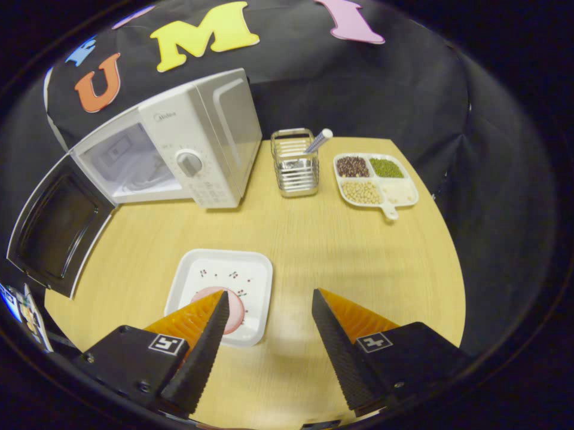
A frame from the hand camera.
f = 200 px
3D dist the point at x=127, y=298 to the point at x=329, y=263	14.1 in
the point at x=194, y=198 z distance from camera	12.2 in
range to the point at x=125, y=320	7.6 in
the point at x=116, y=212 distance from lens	15.0 in
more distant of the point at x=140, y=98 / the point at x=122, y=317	the point at x=140, y=98
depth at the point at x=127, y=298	8.8 in
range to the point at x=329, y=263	10.1 in
